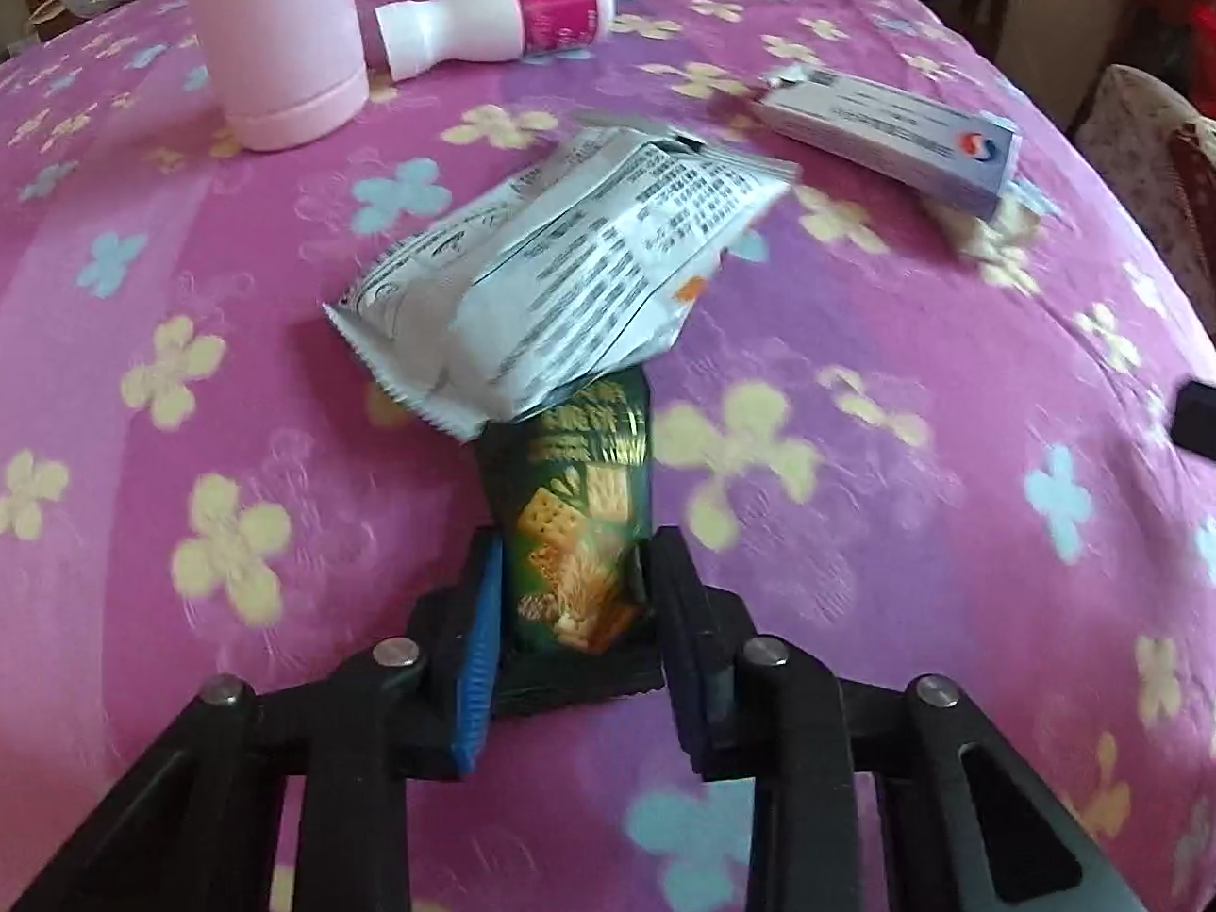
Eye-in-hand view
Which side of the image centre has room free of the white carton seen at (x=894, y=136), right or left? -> Left
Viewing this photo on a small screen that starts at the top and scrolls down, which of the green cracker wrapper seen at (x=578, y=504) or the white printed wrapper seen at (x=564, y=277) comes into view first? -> The white printed wrapper
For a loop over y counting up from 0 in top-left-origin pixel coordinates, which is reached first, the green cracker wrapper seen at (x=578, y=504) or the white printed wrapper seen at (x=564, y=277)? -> The white printed wrapper
